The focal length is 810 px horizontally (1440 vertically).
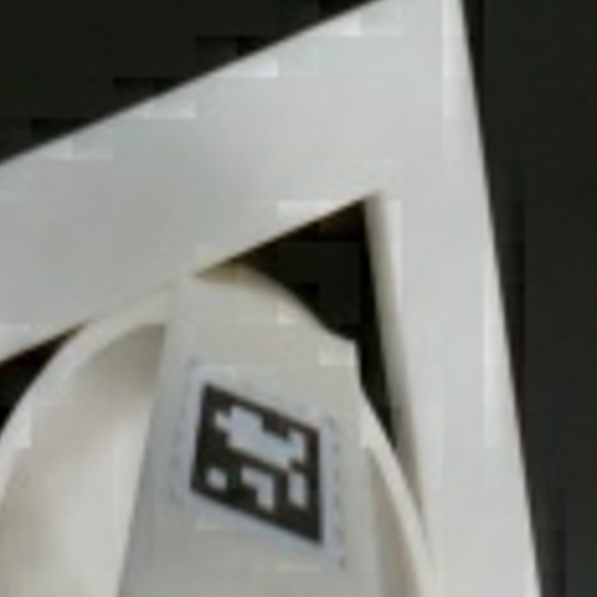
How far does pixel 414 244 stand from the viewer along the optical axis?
0.532 ft

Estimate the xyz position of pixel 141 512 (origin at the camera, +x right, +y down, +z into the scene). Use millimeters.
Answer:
(-21, 16, 111)

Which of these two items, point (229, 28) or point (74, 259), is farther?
point (229, 28)

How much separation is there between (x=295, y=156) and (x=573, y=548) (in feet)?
0.308

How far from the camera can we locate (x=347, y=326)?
0.191 meters

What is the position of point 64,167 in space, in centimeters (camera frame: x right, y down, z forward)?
(-4.4, -1.4, 15.3)

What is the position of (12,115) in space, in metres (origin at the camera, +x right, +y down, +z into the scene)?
(-0.064, -0.023, 0.181)

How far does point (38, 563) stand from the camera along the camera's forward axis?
18.0 cm

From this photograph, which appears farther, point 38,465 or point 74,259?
point 38,465

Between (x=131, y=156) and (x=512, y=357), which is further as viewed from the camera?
(x=512, y=357)

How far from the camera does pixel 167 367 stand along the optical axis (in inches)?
5.31

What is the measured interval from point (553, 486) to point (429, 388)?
0.051 metres

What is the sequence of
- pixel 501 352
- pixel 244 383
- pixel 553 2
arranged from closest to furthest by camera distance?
pixel 244 383 → pixel 501 352 → pixel 553 2

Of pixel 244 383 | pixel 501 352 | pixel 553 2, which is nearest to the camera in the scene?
pixel 244 383

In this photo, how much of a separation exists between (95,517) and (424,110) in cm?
8.8

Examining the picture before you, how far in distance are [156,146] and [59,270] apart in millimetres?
23

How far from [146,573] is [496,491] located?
0.087m

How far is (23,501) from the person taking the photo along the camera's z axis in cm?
17.8

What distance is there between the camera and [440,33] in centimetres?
15.9

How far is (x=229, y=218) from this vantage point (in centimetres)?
15.7

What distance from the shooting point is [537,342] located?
0.196 m

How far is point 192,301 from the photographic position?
152 millimetres
